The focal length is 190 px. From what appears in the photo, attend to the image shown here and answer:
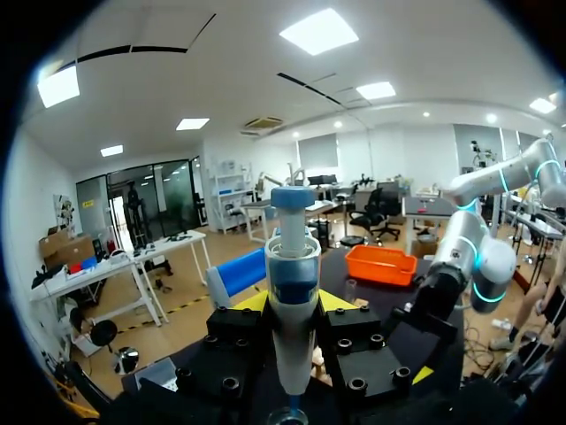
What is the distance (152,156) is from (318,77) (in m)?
4.975

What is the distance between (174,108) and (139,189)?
3.247 metres

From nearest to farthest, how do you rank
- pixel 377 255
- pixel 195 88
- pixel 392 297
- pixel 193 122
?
1. pixel 392 297
2. pixel 377 255
3. pixel 195 88
4. pixel 193 122

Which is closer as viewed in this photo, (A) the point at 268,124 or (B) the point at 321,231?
(B) the point at 321,231

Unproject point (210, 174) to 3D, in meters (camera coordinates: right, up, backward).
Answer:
(-2.131, 1.227, -4.491)

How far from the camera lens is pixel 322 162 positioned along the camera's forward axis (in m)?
5.968

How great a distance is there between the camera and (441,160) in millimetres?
3572

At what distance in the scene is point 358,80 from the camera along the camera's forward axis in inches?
82.83

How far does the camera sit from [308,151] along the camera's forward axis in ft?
20.306

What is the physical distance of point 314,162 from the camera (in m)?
6.153

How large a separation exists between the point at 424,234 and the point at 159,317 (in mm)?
3520

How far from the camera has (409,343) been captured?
0.351 metres

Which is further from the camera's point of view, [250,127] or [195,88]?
[250,127]

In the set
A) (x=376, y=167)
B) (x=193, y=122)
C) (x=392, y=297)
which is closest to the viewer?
(x=392, y=297)

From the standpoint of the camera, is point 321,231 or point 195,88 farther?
point 321,231

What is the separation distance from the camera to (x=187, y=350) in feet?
1.293

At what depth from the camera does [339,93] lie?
2.638 metres

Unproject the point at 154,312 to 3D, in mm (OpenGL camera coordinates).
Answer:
(-1376, -899, -1336)

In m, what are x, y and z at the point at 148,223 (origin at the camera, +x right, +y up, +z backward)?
(-2.336, -0.028, -2.391)

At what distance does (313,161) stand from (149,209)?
5.502 m

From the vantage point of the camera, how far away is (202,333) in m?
1.337

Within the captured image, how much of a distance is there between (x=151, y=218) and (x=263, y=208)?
3.767 metres

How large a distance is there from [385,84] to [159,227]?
20.858 feet
